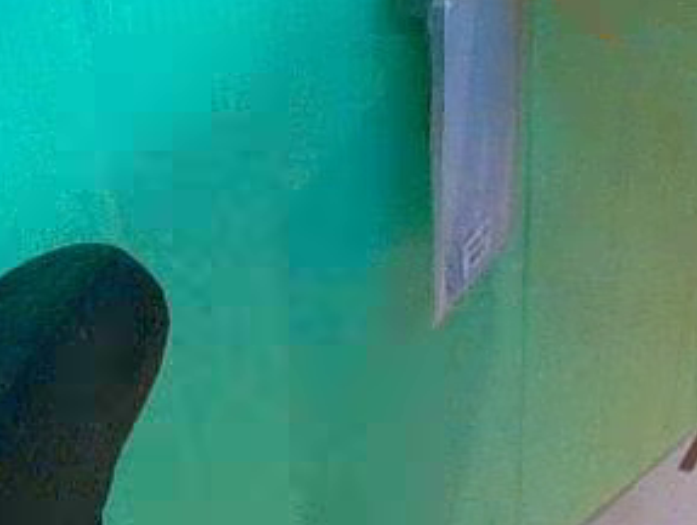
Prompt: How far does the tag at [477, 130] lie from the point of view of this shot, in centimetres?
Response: About 25.1 cm

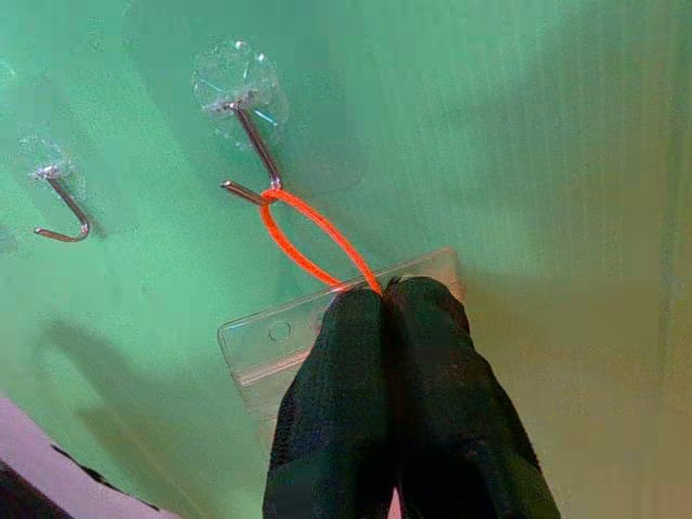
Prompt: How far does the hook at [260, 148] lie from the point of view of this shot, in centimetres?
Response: About 10.6 cm

